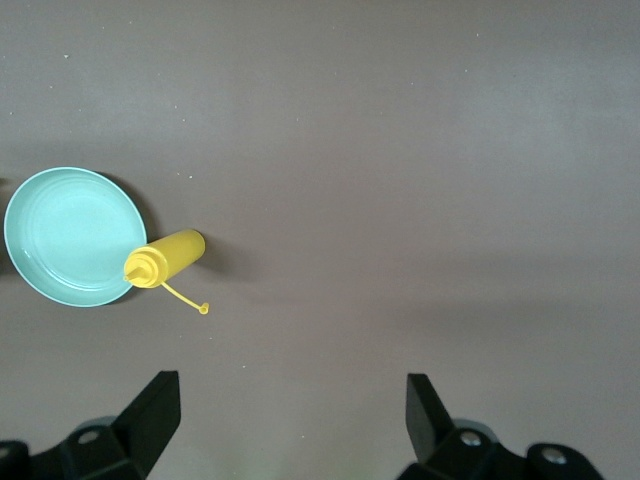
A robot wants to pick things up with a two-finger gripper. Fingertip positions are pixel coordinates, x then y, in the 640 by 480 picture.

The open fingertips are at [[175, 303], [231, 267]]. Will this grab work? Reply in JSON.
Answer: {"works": false, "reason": "off_balance"}

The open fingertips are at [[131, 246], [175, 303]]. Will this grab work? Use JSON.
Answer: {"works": true}

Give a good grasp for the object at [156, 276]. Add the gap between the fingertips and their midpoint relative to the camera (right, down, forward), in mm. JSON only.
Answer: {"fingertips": [[138, 237], [167, 300]], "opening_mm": 76, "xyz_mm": [-188, 31, 429]}

